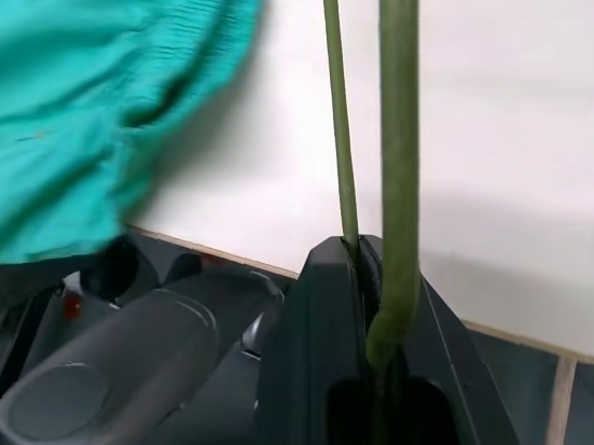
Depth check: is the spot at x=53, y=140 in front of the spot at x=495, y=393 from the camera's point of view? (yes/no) no
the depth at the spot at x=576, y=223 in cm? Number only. 14.8
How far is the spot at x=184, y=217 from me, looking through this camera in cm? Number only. 17.2
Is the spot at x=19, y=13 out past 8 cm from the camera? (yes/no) yes
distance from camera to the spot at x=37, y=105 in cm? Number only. 17.8
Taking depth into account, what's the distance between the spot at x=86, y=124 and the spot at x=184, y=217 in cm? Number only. 5.2
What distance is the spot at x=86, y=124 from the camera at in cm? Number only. 16.5
